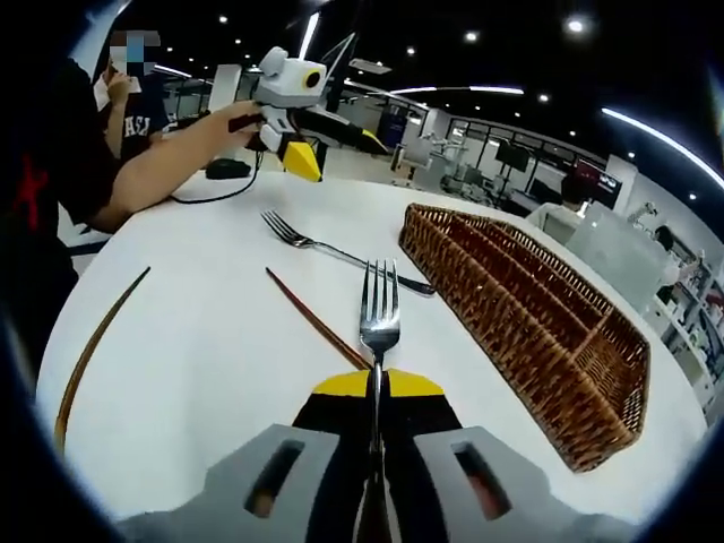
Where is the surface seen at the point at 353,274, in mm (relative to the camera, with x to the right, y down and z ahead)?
(-21, 11, 227)

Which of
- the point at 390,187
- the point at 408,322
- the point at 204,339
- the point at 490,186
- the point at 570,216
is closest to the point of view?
the point at 204,339

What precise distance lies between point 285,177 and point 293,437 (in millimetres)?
499

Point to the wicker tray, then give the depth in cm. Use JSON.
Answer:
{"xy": [531, 317], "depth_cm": 14.0}

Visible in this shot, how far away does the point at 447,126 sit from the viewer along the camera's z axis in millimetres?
5288

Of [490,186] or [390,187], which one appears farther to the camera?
[490,186]

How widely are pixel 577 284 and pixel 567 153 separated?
227.42 inches

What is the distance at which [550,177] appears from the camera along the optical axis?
13.289ft

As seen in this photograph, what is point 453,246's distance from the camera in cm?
21.5

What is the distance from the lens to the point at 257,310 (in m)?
0.157

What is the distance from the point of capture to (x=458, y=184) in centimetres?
484.8

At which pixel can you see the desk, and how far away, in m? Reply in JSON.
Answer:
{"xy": [204, 341], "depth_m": 0.119}

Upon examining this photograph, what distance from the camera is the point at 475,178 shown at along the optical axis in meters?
4.823

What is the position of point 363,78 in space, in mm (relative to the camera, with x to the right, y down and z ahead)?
(-291, -4603, 4685)

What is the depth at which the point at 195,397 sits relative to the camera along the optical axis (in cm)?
8.7

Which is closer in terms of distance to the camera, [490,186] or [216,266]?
[216,266]

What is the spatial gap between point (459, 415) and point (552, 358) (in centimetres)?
7.3

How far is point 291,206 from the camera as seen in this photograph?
1.092ft

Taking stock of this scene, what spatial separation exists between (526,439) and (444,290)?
15.8 centimetres
